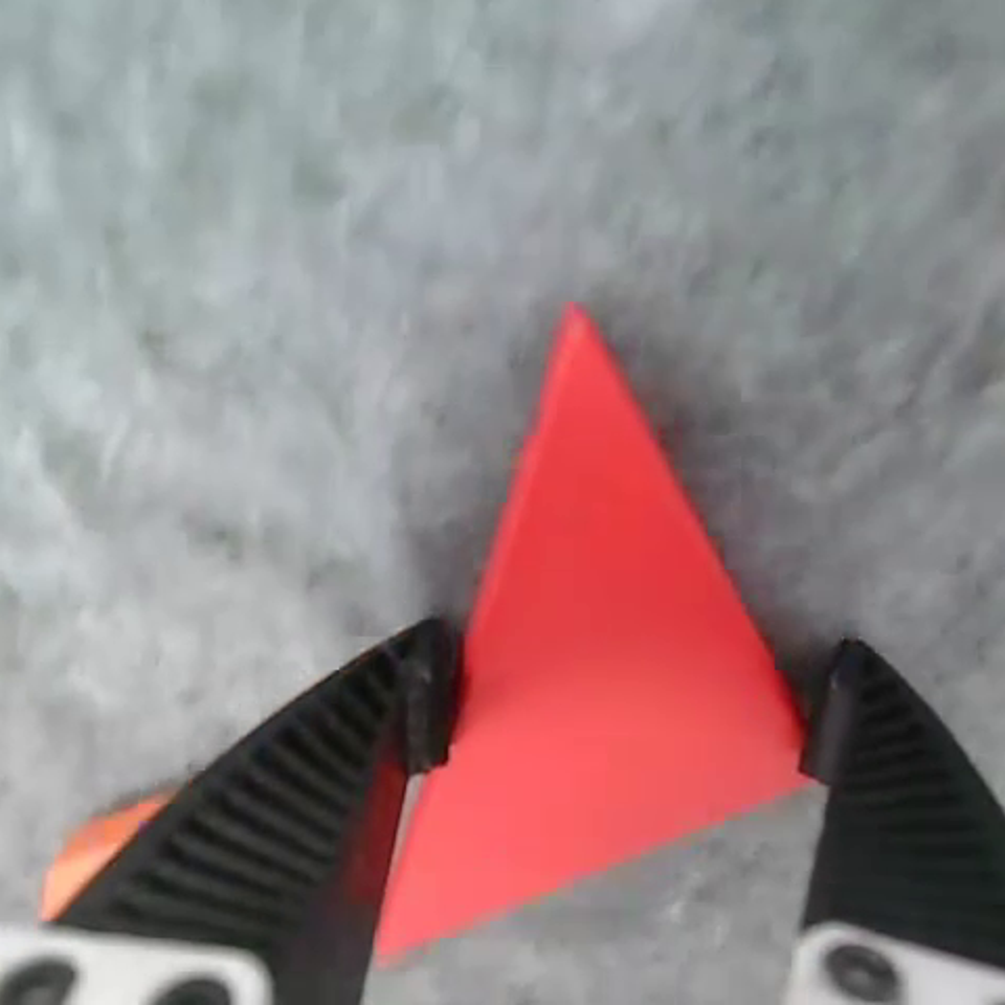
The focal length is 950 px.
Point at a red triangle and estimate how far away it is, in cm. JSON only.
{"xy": [629, 721], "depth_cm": 11.9}
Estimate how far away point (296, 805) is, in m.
0.09
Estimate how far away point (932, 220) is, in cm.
9.3
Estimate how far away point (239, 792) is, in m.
0.09
